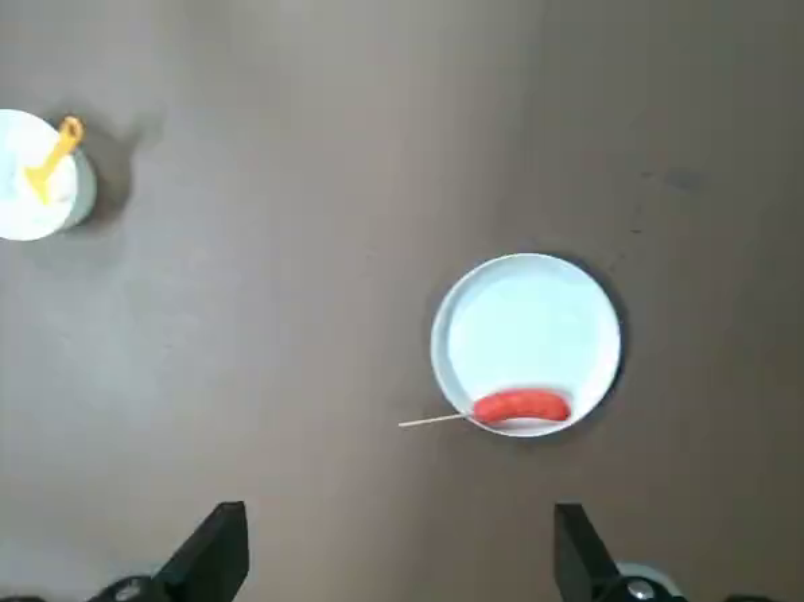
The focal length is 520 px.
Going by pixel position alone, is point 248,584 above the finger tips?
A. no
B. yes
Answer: A. no
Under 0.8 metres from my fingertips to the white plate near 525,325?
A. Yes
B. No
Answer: A. Yes
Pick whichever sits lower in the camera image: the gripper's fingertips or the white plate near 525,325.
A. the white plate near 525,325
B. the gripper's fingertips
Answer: B. the gripper's fingertips
